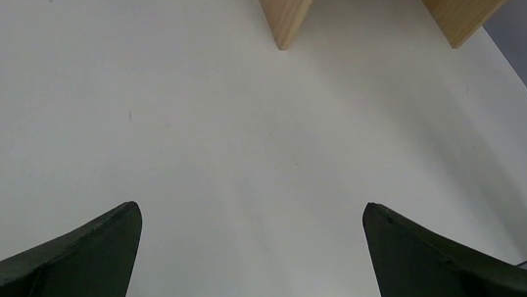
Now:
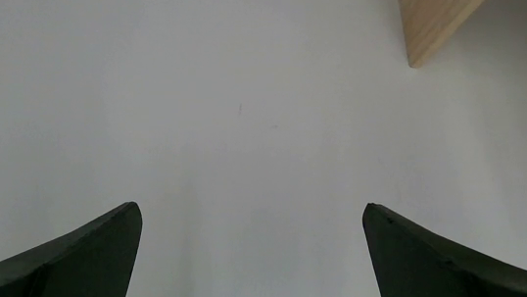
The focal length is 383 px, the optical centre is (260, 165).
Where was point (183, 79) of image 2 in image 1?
[63, 98]
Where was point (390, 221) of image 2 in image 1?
on the gripper
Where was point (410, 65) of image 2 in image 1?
[279, 48]
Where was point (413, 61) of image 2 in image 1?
[281, 44]
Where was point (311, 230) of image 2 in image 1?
[225, 212]
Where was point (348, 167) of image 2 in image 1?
[244, 147]
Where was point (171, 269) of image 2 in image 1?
hidden
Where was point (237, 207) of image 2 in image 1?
[148, 208]
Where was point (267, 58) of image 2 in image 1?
[146, 63]
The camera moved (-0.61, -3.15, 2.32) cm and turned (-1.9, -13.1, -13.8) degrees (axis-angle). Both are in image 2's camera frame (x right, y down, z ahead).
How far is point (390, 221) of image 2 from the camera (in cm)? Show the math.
Match in image 1: it moves with the camera, so can't triangulate
Depth ~ 12.6 cm
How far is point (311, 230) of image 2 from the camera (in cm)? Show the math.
Match in image 1: (225, 212)
Lens distortion: small
With the camera's turn undone = (225, 212) rotated by (1.9, 13.1, 13.8) degrees = (303, 200)
Disparity in y = 200 - 230 = -30 px
Pixels from centre = 200 - 165 = 35 px
Depth = (focal length * move down - pixels from centre * move ahead) / disparity = (383 * (-3.15) - 35 * 2.32) / (-30) = (-1206.45 - 81.2) / (-30) = -1287.65 / (-30) = 42.9 cm
